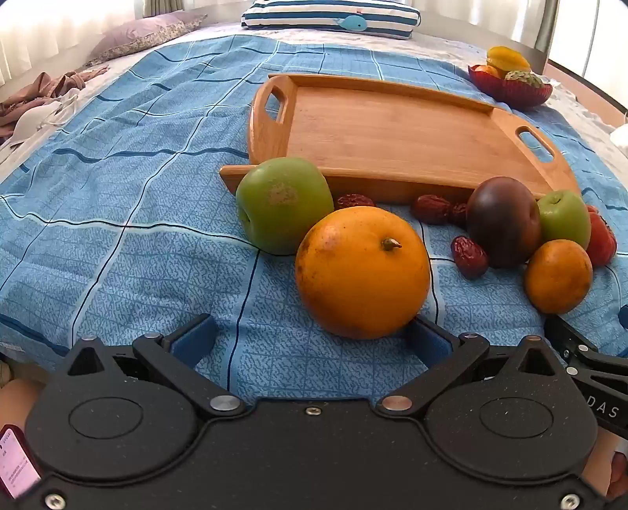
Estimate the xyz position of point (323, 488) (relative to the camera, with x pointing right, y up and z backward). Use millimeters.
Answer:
(2, -41, -37)

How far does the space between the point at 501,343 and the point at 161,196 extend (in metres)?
0.26

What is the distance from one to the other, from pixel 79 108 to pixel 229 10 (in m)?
1.44

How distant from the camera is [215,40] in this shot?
54.8 centimetres

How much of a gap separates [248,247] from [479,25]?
6.248ft

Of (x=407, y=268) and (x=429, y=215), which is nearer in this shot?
(x=407, y=268)

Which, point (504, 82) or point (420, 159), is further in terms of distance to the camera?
point (504, 82)

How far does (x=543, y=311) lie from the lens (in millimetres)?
149

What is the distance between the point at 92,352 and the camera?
7.1cm

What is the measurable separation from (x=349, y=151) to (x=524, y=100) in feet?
1.72

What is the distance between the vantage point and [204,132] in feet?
0.92

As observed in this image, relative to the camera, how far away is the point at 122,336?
0.441 feet

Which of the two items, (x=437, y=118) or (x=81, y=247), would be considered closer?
(x=81, y=247)

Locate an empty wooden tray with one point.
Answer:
(393, 133)

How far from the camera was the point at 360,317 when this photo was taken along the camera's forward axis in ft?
0.40

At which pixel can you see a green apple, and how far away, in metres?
[285,204], 0.150 metres

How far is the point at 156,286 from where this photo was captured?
0.512ft

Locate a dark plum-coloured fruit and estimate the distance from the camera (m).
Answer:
(502, 221), 0.160 m

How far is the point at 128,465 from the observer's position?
0.03m

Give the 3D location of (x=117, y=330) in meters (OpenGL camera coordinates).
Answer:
(-0.112, -0.048, -0.136)
